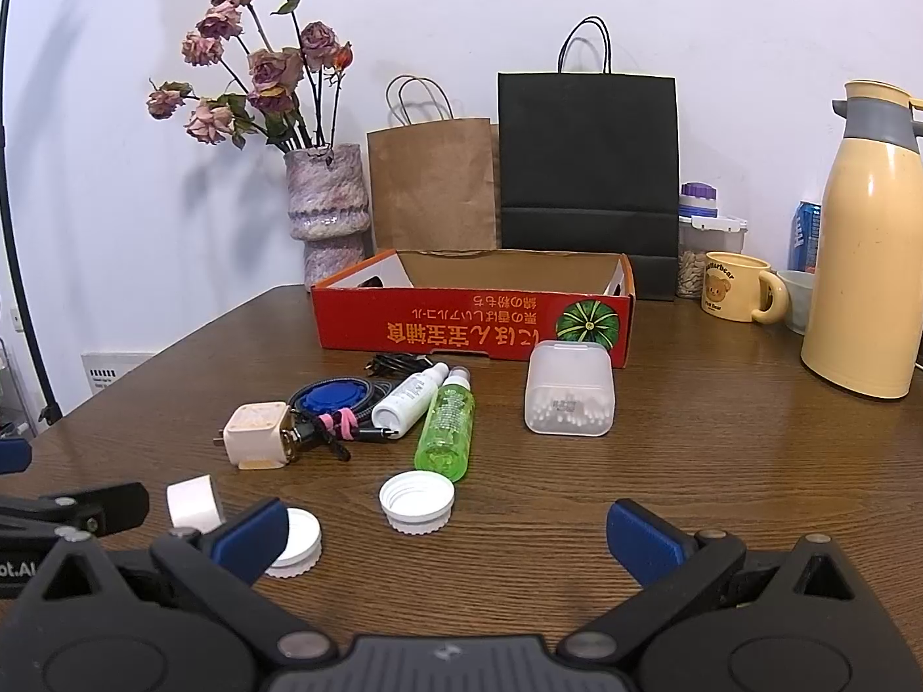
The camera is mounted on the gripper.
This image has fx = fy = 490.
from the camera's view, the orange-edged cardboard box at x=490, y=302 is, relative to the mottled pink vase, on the right.
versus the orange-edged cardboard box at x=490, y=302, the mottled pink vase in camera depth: farther
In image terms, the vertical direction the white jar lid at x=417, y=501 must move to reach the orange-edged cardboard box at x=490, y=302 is up.
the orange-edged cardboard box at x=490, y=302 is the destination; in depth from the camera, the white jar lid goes farther
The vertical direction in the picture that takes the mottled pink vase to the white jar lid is down.
